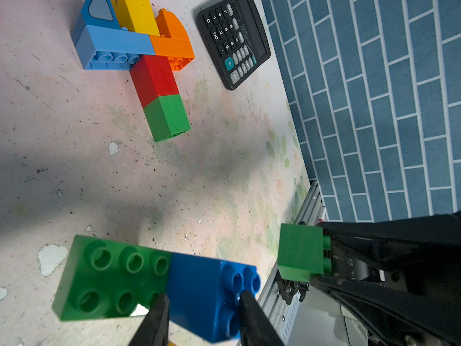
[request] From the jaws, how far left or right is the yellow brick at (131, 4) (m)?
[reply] 0.069 metres left.
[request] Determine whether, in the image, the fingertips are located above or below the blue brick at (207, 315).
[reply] Above.
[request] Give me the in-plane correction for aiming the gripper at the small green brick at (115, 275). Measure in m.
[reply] 0.040 metres left, then 0.010 metres up.
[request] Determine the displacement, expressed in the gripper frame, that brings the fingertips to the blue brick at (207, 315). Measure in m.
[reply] 0.002 metres right, then 0.002 metres down, then 0.009 metres back.
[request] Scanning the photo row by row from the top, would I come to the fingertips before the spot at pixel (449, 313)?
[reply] Yes.
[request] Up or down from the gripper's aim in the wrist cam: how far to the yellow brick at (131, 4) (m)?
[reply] 0.140 metres up.
